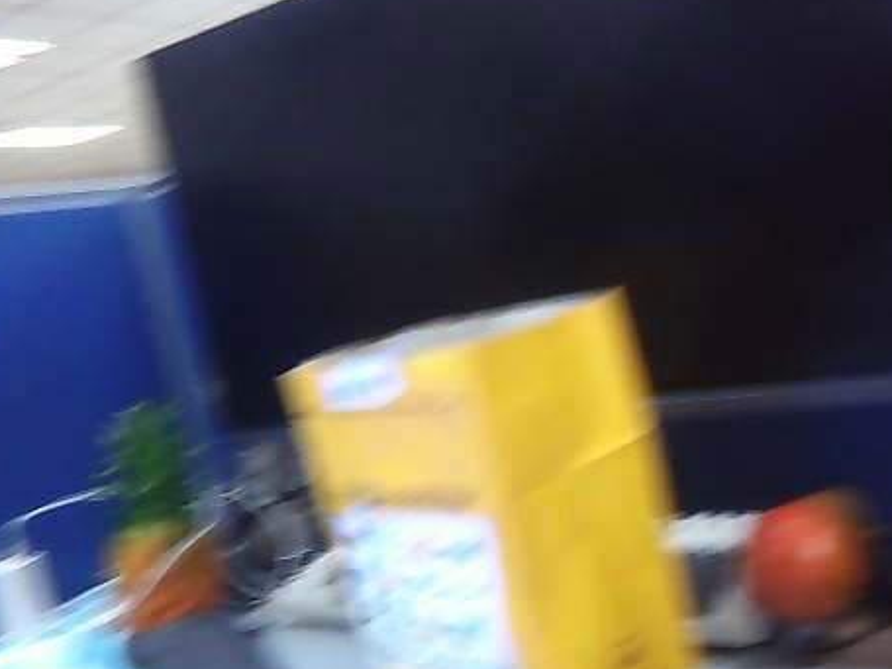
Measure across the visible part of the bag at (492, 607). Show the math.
Physical span ≈ 16.7 cm
Edges: (365, 639), (673, 562)
Apparent span = sqrt((673 - 365)^2 + (639 - 562)^2) = 317 px
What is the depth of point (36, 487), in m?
0.937
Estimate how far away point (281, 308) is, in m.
0.792
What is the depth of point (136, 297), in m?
1.036
